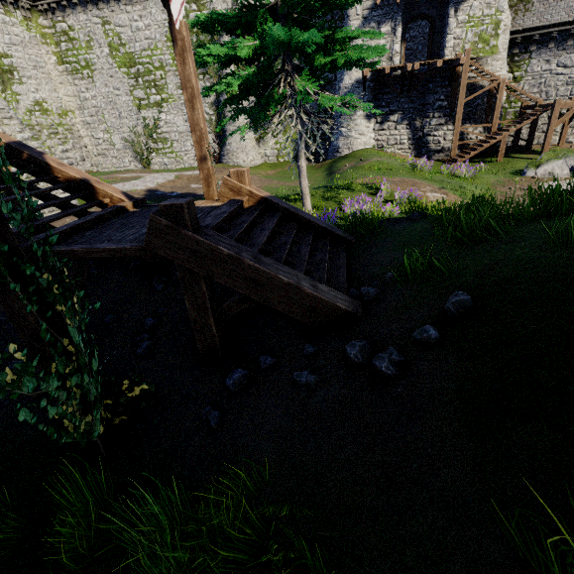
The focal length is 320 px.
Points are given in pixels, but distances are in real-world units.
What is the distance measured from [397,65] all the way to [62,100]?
2852 centimetres

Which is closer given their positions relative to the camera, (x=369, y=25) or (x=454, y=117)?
(x=369, y=25)

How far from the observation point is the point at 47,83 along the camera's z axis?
89.5 feet

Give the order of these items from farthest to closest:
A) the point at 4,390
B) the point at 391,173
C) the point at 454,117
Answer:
the point at 454,117
the point at 391,173
the point at 4,390

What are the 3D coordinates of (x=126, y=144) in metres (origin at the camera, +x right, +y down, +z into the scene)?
(-15.25, -13.60, 30.32)

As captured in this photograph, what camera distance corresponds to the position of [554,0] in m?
20.6

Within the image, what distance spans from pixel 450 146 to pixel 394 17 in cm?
912

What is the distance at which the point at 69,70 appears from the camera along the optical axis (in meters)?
28.1

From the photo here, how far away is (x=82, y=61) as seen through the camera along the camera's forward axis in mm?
27616

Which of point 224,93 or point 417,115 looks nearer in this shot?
point 417,115

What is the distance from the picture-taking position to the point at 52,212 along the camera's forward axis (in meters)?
16.8

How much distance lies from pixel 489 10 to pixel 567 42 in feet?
20.4

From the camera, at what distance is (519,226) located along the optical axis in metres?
4.59

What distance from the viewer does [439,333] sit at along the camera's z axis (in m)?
3.20

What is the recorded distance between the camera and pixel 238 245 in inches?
177

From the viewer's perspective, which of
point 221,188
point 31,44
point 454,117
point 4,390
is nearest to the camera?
point 4,390

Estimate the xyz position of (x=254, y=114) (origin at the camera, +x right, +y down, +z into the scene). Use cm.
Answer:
(-102, -542, 1003)

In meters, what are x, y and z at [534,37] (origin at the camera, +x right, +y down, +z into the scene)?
(16.80, -16.94, 21.73)

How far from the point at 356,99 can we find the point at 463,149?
1890cm

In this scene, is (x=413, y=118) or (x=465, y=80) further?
(x=413, y=118)

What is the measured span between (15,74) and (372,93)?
89.6 feet

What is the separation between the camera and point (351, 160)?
73.0 feet

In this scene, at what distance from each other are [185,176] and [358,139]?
13499 mm
